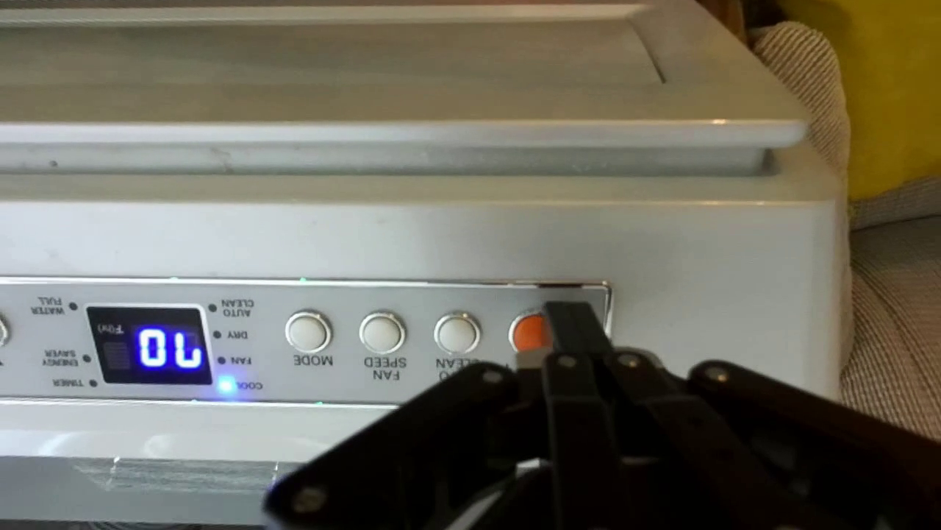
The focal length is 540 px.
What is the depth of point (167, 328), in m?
0.19
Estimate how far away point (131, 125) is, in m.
0.17
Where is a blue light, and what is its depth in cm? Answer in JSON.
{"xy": [227, 385], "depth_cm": 19.4}
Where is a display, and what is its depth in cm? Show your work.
Pixel: (149, 346)
Opposite edges: (95, 344), (206, 346)
Span in the image = √((206 − 95)² + (346 − 344)²) = 111 px
Physical span ≈ 4.0 cm
Depth = focal length × physical span ÷ span in the image = 540 × 4.0 ÷ 111 = 19.5 cm
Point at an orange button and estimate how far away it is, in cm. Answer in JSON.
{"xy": [528, 333], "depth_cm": 18.3}
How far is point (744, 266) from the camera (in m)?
0.17
